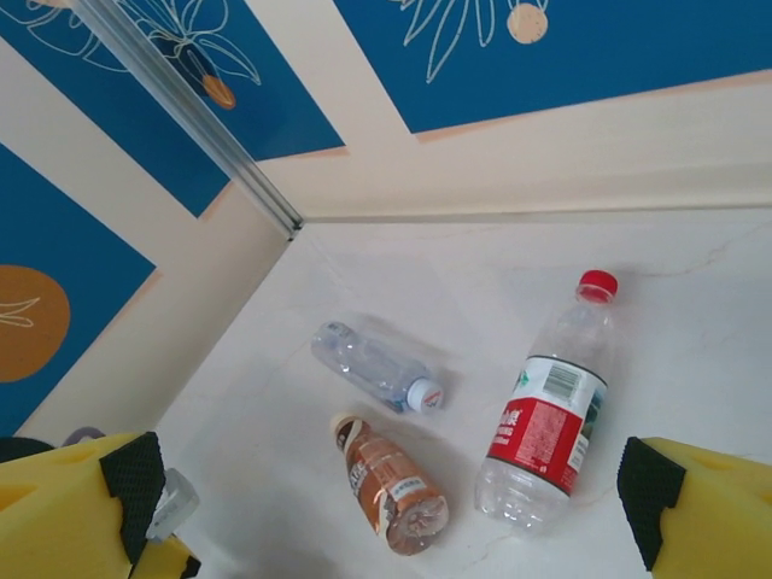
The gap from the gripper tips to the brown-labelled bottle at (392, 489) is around 12 inches.
